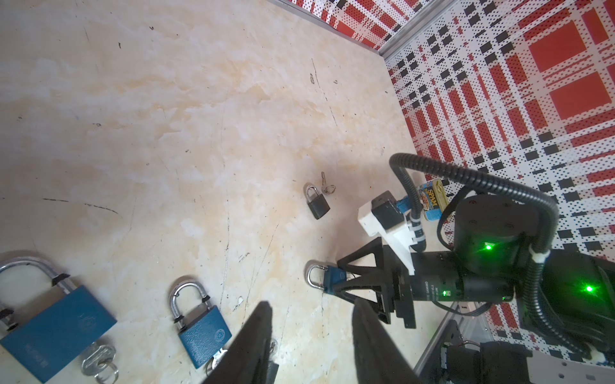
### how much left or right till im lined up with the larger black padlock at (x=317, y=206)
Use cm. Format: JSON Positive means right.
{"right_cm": 1.3}

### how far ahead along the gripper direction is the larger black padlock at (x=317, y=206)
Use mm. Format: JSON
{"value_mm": 233}

